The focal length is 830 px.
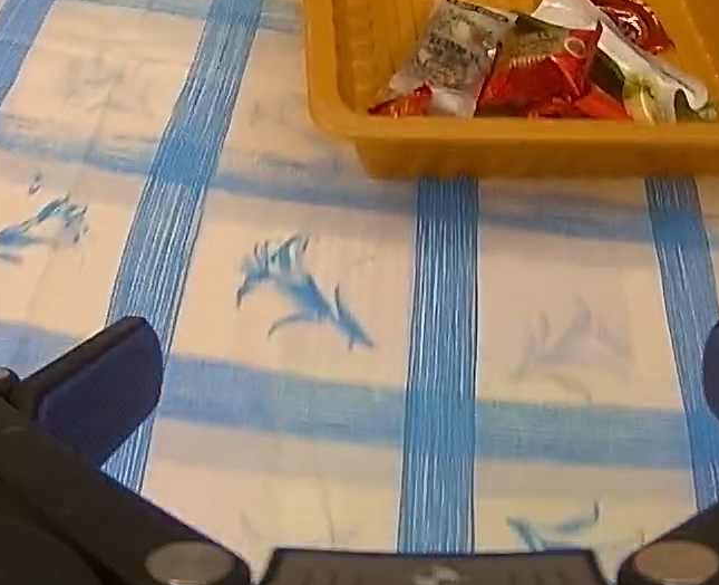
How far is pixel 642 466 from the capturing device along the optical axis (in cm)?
31.5

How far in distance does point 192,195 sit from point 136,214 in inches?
1.05

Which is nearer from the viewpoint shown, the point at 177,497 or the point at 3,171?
the point at 177,497

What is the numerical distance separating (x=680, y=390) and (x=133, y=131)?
273 mm

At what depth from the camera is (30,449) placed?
0.271 feet

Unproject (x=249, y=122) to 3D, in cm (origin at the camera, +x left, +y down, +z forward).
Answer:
(5.3, -8.0, 39.0)

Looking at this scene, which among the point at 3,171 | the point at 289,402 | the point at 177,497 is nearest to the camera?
the point at 177,497

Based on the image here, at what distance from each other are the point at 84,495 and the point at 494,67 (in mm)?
359

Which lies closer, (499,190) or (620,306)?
(620,306)

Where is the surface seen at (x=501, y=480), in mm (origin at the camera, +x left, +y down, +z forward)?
(-52, 72, 308)

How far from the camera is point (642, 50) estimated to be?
1.430 feet

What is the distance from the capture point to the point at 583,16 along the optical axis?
42.7cm

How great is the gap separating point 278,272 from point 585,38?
0.185 m

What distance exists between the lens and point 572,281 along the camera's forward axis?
1.183 feet

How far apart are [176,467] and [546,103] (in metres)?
0.237

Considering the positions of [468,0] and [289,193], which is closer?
[289,193]

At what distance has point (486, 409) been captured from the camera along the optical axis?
12.77 inches

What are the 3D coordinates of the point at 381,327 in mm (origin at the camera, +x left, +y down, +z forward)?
(-9, 14, 339)

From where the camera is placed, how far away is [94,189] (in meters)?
0.358

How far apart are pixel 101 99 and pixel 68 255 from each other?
0.298ft

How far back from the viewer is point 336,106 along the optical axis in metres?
0.318

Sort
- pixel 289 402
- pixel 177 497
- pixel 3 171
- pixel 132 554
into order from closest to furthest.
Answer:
pixel 132 554
pixel 177 497
pixel 289 402
pixel 3 171

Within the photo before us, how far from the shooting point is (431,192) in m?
0.380
